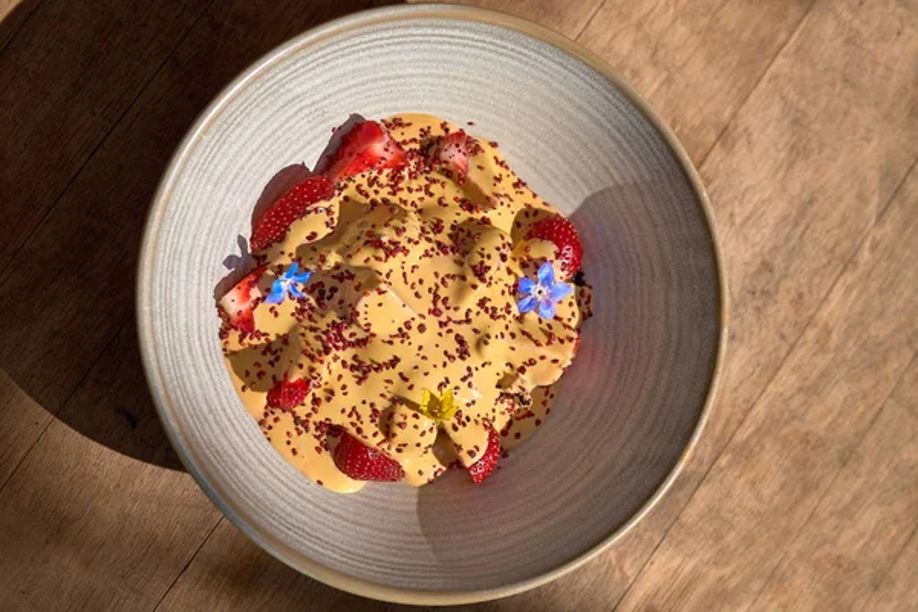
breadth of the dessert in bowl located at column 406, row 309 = 13.8 cm.
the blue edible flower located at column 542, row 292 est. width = 1.8 cm.
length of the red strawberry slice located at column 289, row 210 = 3.7 cm.
